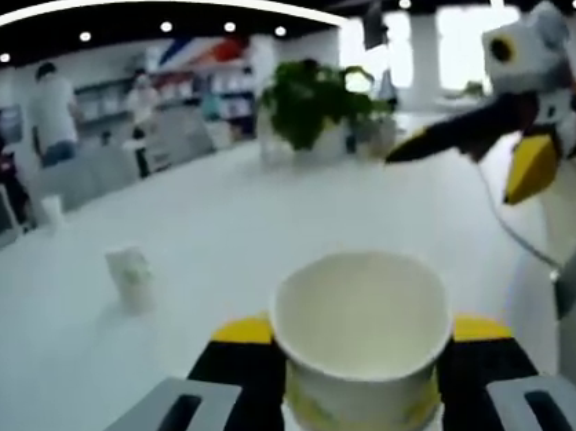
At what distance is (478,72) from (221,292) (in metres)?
5.322

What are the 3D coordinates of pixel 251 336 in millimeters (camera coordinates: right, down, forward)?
(-14, 41, 95)

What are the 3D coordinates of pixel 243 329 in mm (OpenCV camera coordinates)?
(-17, 40, 99)

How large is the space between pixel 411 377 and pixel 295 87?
0.717m

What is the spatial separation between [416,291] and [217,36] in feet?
20.605

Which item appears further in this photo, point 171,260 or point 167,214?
point 167,214

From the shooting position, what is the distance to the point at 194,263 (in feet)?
1.384

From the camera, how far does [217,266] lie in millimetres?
408

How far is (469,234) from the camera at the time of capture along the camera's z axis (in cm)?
35.5

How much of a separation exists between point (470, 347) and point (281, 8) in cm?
522.1

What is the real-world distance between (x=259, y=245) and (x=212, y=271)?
8.6 cm

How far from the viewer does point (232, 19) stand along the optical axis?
16.383 feet

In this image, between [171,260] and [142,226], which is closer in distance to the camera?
[171,260]

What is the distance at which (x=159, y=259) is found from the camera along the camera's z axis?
17.67 inches

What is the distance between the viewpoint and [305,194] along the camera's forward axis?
610 millimetres

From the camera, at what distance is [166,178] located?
0.977 m

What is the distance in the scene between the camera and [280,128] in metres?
0.804

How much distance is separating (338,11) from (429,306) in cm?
615.7

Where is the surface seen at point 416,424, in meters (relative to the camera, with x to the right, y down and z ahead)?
(0.046, 0.089, 0.090)

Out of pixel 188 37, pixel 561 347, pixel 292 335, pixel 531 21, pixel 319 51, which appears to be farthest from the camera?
pixel 319 51

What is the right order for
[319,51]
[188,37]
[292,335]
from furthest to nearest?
[319,51] → [188,37] → [292,335]

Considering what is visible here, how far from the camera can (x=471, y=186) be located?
503 millimetres

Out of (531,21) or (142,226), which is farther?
(142,226)
